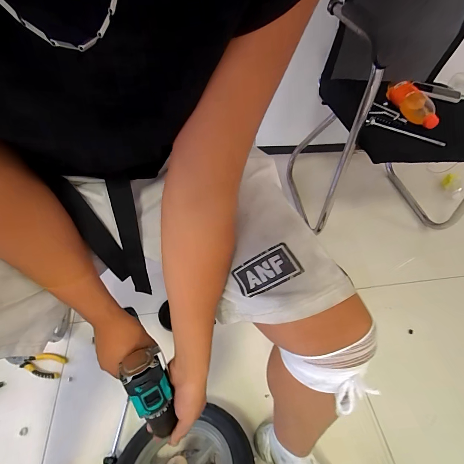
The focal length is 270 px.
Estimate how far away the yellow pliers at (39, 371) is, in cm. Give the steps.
Edges: (7, 358), (64, 364)
Physical span parallel to the image plane ≈ 15.1 cm
Span in the image = √((64 - 7)² + (364 - 358)²) = 57 px
Depth = focal length × physical span / span in the image = 270 × 15.1 / 57 = 71.5 cm
